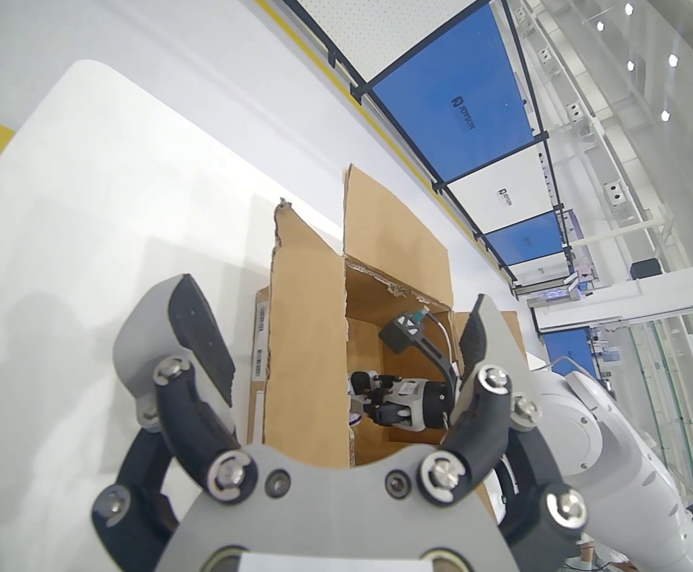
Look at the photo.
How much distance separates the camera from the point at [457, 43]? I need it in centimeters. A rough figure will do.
190 cm

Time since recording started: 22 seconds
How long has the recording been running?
22 seconds

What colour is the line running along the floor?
The line on the floor is yellow.

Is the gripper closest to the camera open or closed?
It is open, with its two fingers spread apart.

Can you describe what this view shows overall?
A two-fingered gripper is held above an open cardboard box beside a white tabletop, and another robot gripper is reaching inside the box. Behind them is a bright indoor space with blue and white panels in dark frames and a yellow line on the floor. Part of a white robot arm is visible on the right.

